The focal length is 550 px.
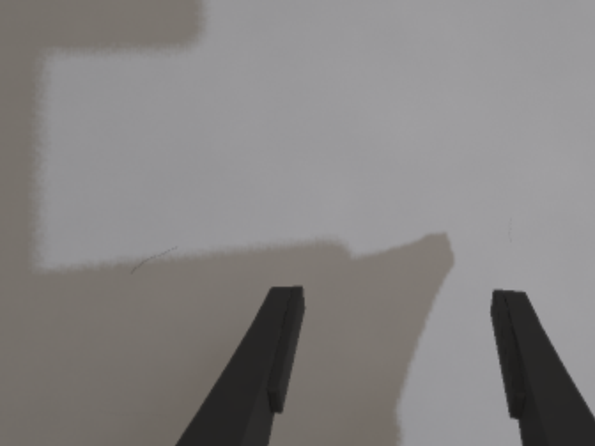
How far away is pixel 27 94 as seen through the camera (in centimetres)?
14.2

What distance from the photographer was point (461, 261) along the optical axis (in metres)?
0.144

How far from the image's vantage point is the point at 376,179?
0.145m

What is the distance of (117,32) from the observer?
14.6cm

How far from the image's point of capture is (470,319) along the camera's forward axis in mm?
142

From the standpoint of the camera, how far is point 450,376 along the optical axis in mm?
140

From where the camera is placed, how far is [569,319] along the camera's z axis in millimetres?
144
